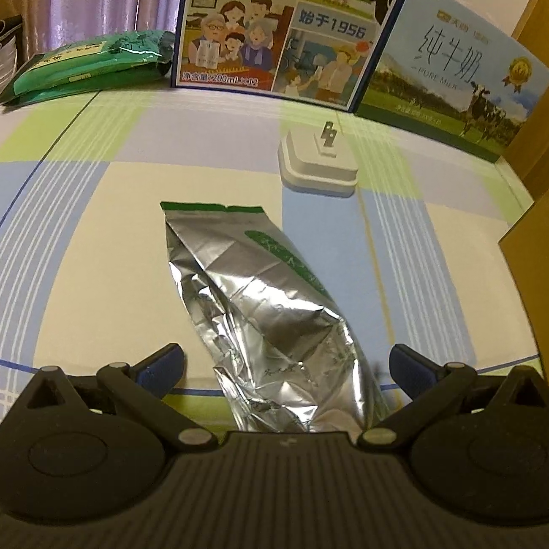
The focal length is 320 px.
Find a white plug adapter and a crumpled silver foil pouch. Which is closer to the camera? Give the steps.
White plug adapter: pixel (318, 169), depth ~ 23.7 cm
Crumpled silver foil pouch: pixel (256, 304), depth ~ 13.8 cm
Compare the depths: 13.8 < 23.7
Answer: crumpled silver foil pouch
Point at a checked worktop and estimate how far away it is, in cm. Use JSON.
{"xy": [79, 237], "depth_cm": 17.6}
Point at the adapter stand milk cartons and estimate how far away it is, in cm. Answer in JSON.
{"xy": [273, 47], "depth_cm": 27.8}
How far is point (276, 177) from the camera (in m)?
0.253
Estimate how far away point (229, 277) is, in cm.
14.1
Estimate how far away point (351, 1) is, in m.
0.234
